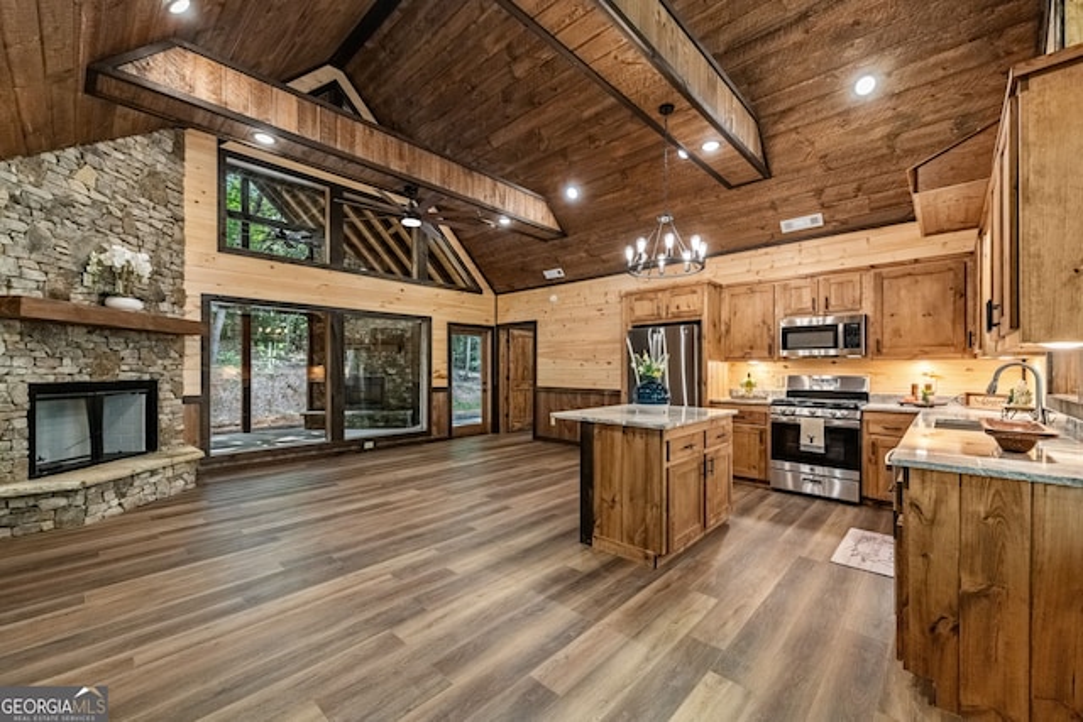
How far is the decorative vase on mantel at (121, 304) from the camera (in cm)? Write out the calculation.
Edges: (103, 302), (144, 305)
Actual size ≈ 37.6 cm
Size in pixels = √((144 − 103)² + (305 − 302)²) = 41 px
Focal length ≈ 460 px
Distance from the camera = focal length × actual size ÷ size in pixels = 460 × 37.6 ÷ 41 = 421.9 cm
